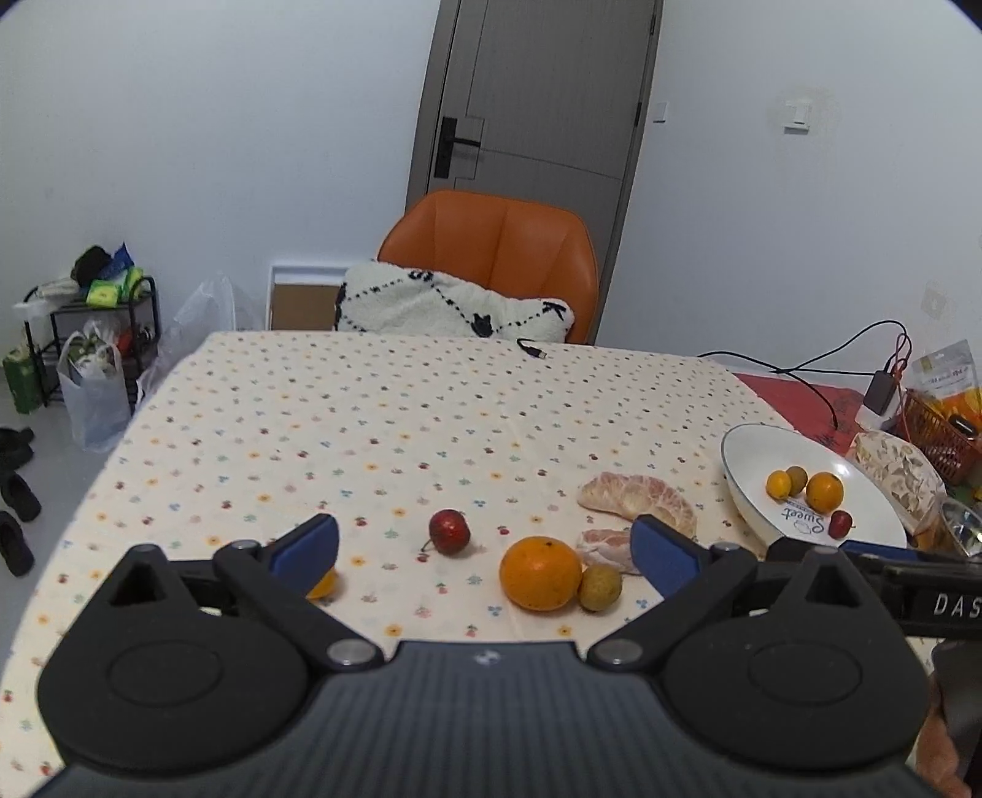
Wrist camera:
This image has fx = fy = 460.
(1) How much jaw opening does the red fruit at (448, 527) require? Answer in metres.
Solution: I'd say 0.023 metres.
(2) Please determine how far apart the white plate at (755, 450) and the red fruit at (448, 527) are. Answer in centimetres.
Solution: Approximately 30.8 centimetres.
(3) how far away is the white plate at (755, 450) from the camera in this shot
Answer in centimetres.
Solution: About 38.2 centimetres from the camera.
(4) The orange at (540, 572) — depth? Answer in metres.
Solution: The depth is 0.224 metres.
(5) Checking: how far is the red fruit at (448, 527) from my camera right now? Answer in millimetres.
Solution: About 254 millimetres.
